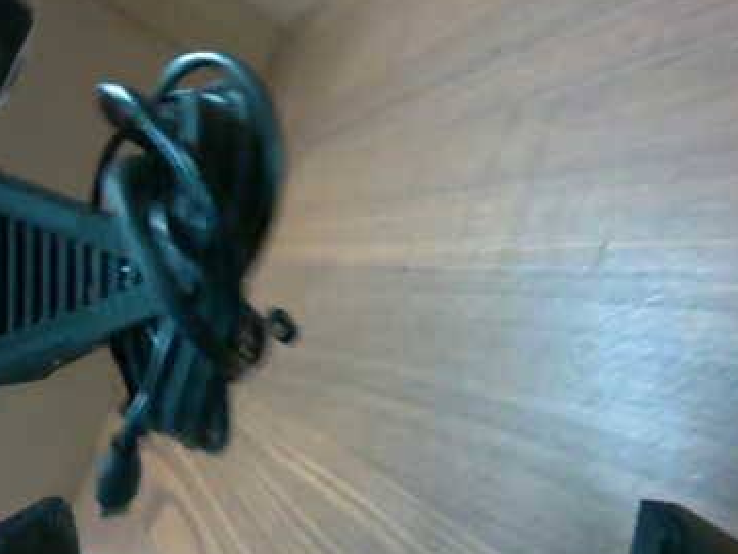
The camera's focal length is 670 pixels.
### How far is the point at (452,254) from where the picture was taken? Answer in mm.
380

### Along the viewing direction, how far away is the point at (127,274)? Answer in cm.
18.5

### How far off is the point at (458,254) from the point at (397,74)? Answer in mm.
238

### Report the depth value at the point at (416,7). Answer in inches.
22.9

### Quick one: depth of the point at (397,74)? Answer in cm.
55.3

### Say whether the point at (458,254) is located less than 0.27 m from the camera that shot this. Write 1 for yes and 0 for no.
0

